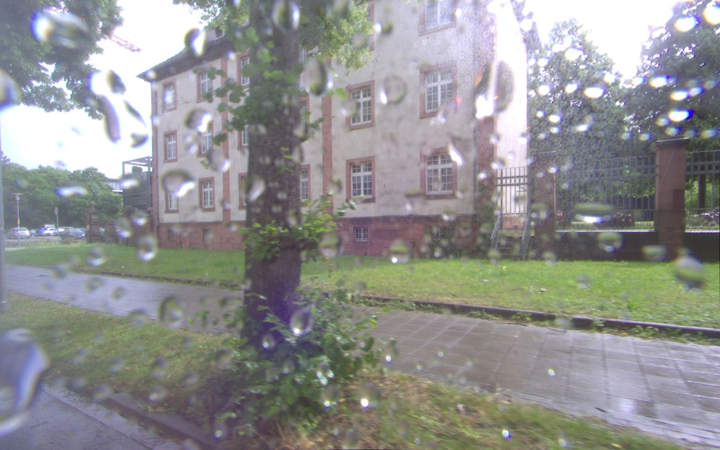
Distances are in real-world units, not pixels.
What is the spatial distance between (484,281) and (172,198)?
77.7 feet

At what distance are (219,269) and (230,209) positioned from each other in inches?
472

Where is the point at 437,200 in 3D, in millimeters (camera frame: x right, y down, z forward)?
(3171, -1243, 15202)

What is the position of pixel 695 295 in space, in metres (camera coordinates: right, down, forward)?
(5.34, 0.98, 5.88)

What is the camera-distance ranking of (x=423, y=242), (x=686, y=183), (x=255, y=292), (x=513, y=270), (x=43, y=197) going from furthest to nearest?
1. (x=43, y=197)
2. (x=423, y=242)
3. (x=686, y=183)
4. (x=513, y=270)
5. (x=255, y=292)

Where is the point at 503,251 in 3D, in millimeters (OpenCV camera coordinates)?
(5147, 675, 13223)

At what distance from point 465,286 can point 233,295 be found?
4.84m

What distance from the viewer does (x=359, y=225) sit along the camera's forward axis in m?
17.1

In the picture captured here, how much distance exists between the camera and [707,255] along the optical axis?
426 inches

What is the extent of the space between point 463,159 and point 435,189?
6.22 feet

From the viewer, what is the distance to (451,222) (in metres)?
14.8

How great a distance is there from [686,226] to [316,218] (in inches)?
506

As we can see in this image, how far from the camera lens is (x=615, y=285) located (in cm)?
682

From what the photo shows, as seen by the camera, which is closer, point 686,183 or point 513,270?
point 513,270

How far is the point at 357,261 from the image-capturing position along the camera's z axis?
12.9 m

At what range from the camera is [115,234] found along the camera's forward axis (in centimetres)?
2954

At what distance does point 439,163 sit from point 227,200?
517 inches

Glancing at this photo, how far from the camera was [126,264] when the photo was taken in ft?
42.7

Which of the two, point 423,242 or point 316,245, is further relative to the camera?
point 423,242

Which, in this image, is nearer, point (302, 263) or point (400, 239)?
point (302, 263)

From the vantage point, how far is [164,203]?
83.9 ft

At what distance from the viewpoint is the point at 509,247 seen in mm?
13394

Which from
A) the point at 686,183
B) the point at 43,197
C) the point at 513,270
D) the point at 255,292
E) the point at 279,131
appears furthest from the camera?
the point at 43,197
